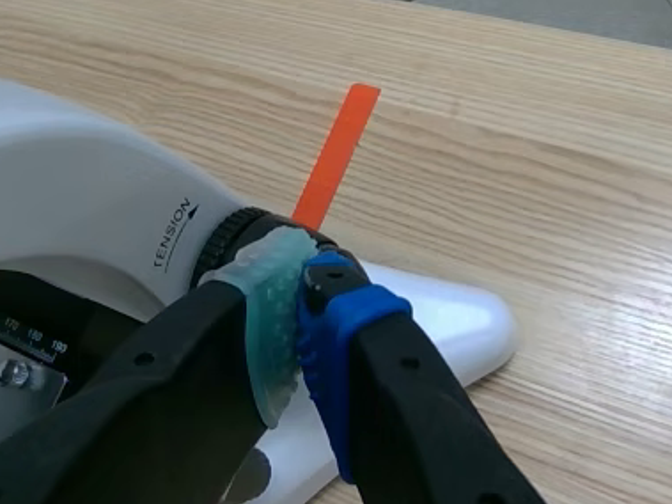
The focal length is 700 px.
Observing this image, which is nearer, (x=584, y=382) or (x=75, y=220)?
(x=75, y=220)

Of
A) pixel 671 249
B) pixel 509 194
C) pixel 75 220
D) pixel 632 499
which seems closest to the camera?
pixel 75 220

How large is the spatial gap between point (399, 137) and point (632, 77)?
137mm

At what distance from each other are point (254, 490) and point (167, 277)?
9.6 cm

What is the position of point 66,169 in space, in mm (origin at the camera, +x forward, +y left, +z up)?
(188, 72, 22)

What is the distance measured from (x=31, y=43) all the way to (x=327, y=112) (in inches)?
10.15

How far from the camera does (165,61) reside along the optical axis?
49.3 centimetres

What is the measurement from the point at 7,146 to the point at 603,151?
310mm

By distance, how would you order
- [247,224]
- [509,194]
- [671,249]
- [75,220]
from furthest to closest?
[509,194] → [671,249] → [247,224] → [75,220]

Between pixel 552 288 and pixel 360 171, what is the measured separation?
0.133m

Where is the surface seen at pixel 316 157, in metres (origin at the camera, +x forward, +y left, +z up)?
(0.431, 0.012, 0.059)

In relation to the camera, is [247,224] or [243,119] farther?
[243,119]

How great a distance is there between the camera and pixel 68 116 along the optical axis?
189 mm

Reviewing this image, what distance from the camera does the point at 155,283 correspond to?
0.231 metres

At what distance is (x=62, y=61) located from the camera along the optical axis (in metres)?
0.521

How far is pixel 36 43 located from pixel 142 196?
388 mm

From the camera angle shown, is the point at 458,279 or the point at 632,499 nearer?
the point at 632,499

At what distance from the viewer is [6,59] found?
0.540m

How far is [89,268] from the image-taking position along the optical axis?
0.210 meters

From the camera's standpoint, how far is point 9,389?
20.9 cm

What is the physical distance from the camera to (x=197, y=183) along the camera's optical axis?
9.39 inches

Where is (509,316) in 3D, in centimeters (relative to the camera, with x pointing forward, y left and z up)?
(32.4, -8.2, -3.0)

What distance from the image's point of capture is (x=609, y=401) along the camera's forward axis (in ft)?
1.099
